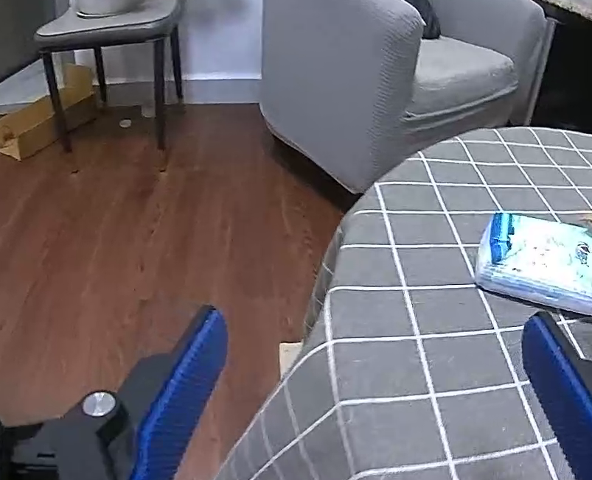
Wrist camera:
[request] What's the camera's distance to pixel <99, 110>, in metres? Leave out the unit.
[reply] 1.558
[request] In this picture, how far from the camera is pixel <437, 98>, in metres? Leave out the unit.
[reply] 0.937
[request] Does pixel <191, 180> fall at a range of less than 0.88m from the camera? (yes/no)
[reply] no
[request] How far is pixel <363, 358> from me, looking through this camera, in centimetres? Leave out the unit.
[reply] 19.4
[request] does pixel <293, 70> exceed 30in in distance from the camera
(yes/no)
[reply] yes
